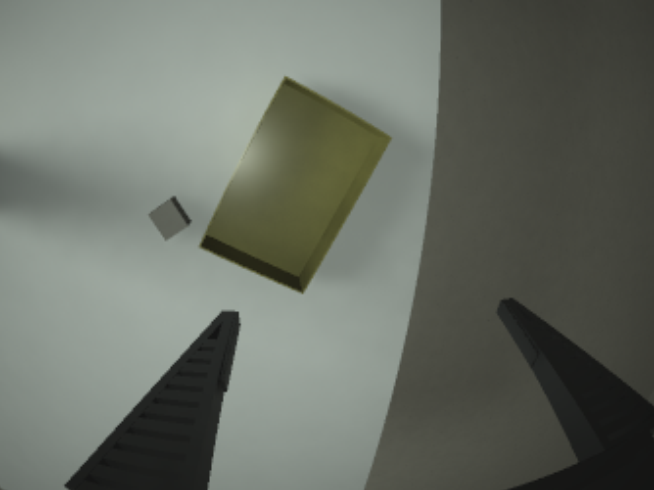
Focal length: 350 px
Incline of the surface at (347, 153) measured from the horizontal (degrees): 0
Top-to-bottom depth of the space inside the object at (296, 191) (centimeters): 3.7
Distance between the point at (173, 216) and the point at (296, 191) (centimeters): 12.7
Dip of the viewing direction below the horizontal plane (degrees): 68
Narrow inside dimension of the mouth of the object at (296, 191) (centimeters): 11.0
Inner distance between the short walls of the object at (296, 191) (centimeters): 17.3
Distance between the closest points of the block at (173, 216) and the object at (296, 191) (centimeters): 1.8
